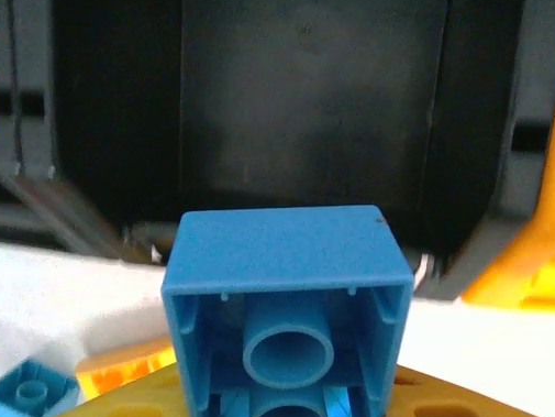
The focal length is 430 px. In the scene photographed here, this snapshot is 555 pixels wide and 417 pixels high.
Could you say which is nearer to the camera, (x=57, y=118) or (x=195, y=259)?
(x=195, y=259)

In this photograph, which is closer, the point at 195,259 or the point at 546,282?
the point at 195,259

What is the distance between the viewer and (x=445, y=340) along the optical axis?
7.05 inches

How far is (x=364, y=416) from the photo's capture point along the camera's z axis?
6.7cm

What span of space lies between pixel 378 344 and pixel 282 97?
0.126 meters

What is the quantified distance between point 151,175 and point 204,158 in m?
0.028

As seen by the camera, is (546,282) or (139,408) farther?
(546,282)

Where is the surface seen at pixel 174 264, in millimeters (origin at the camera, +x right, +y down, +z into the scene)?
(-14, 8, 59)

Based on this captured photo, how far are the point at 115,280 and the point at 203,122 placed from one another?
85 millimetres

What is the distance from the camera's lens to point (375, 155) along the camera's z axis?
0.167m

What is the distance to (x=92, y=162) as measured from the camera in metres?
0.122

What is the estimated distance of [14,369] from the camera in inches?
8.19

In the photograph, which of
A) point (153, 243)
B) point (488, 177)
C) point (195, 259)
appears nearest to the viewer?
point (195, 259)

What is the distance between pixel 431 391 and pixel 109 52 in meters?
0.118

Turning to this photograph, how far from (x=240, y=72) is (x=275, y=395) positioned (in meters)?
0.132

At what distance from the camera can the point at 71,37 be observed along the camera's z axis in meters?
0.109

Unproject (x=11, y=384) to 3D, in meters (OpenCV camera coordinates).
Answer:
(-0.127, 0.084, 0.202)

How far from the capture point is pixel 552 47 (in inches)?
3.30

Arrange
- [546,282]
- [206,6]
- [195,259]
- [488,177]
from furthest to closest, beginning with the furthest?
[206,6] → [546,282] → [488,177] → [195,259]

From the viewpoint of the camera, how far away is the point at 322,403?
6.9cm

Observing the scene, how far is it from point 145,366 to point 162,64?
0.401 feet

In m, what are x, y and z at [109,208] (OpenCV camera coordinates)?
(-0.051, 0.000, 0.132)

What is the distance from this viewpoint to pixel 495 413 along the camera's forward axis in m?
0.065
